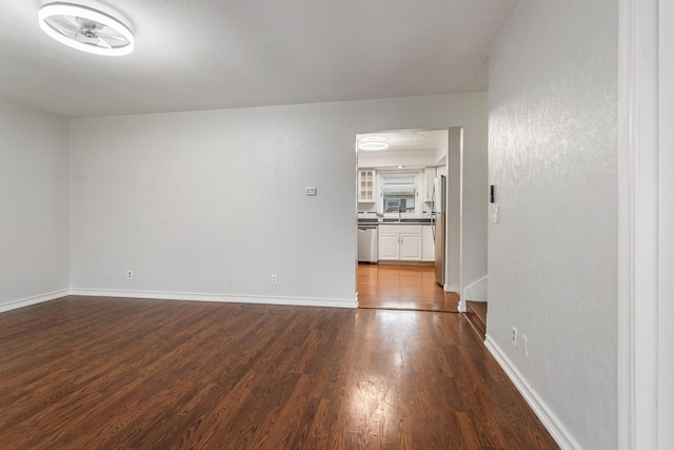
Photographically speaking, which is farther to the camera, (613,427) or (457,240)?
(457,240)

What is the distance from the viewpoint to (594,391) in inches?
47.4

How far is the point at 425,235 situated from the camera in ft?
21.5

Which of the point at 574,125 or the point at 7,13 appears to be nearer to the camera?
the point at 574,125

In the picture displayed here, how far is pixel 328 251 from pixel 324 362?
161cm

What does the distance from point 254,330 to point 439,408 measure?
183cm

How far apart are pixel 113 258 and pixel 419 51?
14.8 ft

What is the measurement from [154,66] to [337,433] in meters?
3.25

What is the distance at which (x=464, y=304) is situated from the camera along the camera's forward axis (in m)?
3.43

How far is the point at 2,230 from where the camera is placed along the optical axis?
11.4 ft

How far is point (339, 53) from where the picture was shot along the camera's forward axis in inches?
99.5

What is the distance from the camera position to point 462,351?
7.97 ft

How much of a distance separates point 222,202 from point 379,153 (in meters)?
3.97

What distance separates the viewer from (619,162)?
3.52 feet

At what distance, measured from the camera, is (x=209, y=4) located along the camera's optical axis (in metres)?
1.96

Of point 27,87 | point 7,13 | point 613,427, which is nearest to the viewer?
point 613,427

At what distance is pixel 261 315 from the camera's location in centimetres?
336

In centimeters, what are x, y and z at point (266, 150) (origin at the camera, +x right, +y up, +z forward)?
(-88, 94, 379)

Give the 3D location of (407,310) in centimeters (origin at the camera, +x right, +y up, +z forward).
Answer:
(81, -99, 350)

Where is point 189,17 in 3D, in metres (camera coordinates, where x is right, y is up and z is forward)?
(-1.02, 1.43, 2.08)

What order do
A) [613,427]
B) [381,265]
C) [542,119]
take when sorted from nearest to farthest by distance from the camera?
[613,427] → [542,119] → [381,265]

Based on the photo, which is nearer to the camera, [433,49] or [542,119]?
[542,119]

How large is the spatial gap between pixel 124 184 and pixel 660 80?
5.03m
